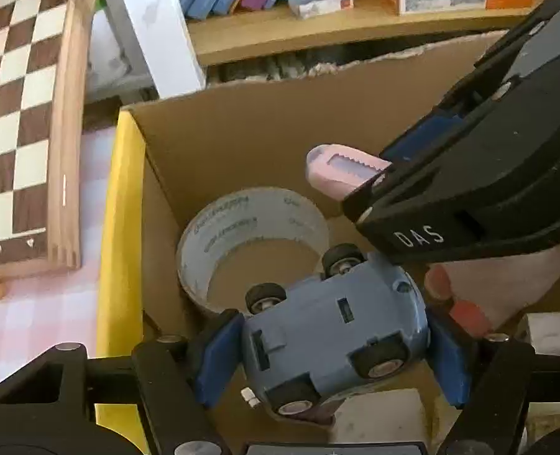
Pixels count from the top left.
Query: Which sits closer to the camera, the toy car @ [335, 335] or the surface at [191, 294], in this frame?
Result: The toy car @ [335, 335], by the look of it.
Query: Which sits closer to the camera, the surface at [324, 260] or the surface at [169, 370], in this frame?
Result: The surface at [169, 370], by the look of it.
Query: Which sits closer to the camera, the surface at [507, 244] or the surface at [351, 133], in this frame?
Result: The surface at [507, 244], by the look of it.
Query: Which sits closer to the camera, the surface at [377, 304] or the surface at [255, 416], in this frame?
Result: The surface at [377, 304], by the look of it.
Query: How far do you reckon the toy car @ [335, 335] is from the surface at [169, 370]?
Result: Straight line: 5.2 centimetres.
